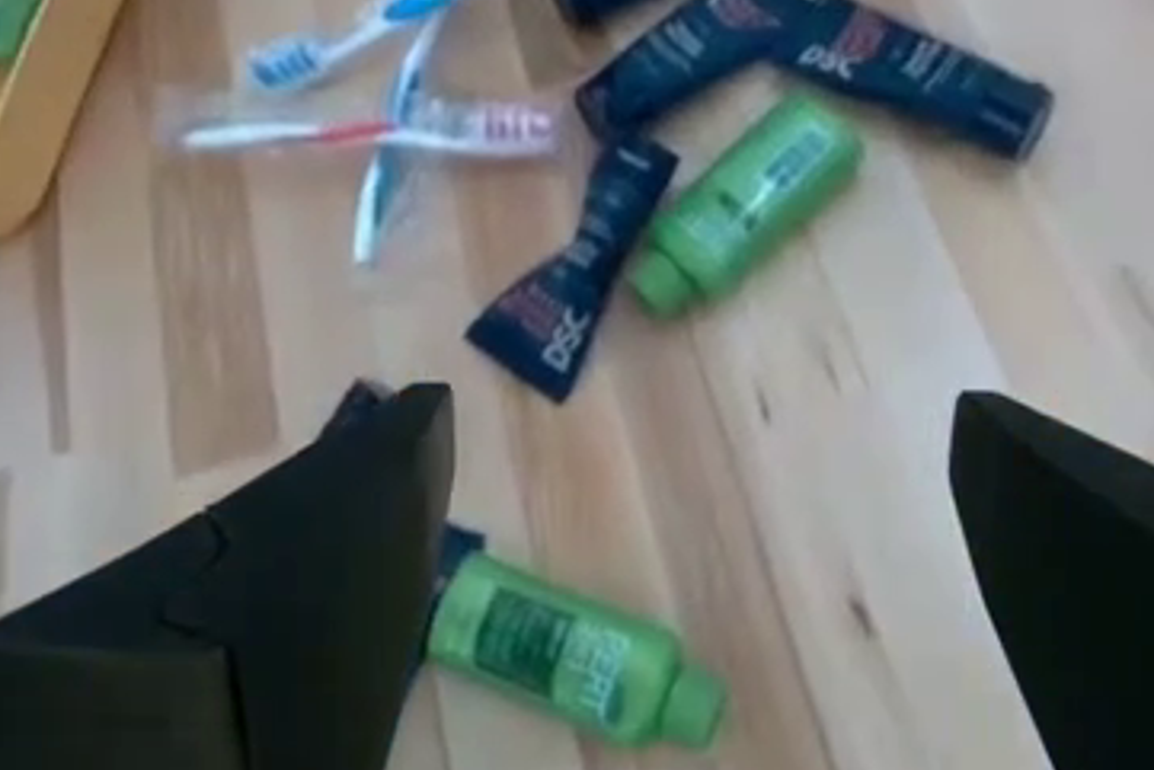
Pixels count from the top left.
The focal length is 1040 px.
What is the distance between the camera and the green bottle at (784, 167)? 37.3 centimeters.
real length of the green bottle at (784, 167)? Probably 9.8 centimeters.
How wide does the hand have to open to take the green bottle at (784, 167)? It measures about 3.7 centimeters.
